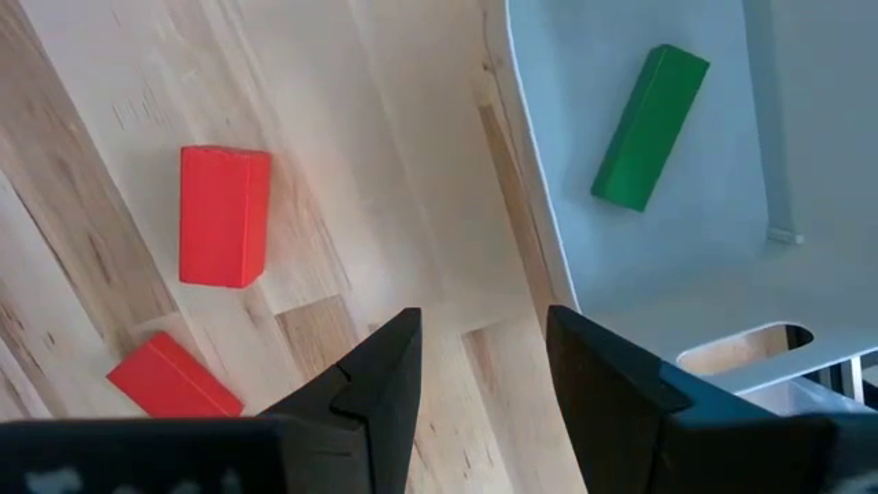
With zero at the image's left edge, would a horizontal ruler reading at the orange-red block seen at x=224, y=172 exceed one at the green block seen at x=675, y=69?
no

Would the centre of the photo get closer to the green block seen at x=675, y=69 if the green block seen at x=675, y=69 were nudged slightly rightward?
no

